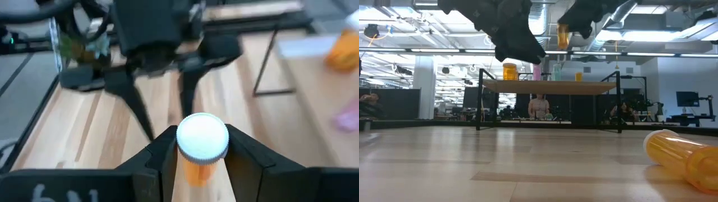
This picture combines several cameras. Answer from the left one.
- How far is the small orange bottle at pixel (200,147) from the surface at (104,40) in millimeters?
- 458mm
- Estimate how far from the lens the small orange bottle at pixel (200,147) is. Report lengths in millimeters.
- 86mm
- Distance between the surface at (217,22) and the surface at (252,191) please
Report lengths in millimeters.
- 592mm
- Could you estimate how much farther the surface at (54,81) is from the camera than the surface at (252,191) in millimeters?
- 448mm
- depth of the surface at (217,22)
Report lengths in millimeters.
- 577mm
